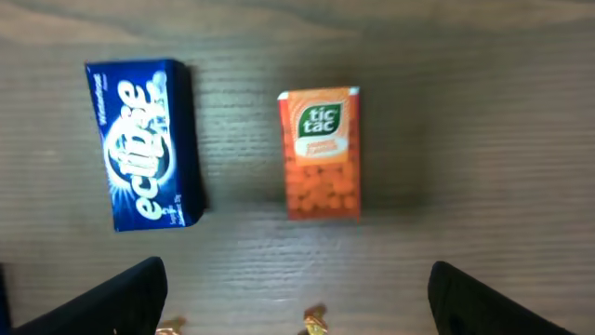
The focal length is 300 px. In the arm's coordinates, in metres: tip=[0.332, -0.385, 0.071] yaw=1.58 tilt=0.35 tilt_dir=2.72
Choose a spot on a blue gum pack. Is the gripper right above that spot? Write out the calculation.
Blue gum pack: pixel (144, 143)
Going straight down, the gripper lands at: (280, 210)
Error right in the image ≈ -0.064 m
Error up in the image ≈ 0.041 m
Image right, in the arm's axes = (cos(yaw), sin(yaw)) = (cos(1.58), sin(1.58)) = (-0.009, 1.000)
Image up, in the arm's axes = (-sin(yaw), cos(yaw)) = (-1.000, -0.009)
Move = error right · image right + error up · image up = -0.064 · (-0.009, 1.000) + 0.041 · (-1.000, -0.009) = (-0.040, -0.064) m
New position = tip + move = (0.332, -0.385) + (-0.040, -0.064) = (0.292, -0.449) m
Length of the move = √((-0.040)² + (-0.064)²) = 0.075 m
Lined up (within 0.02 m)? 0.075 ≥ 0.02, so no
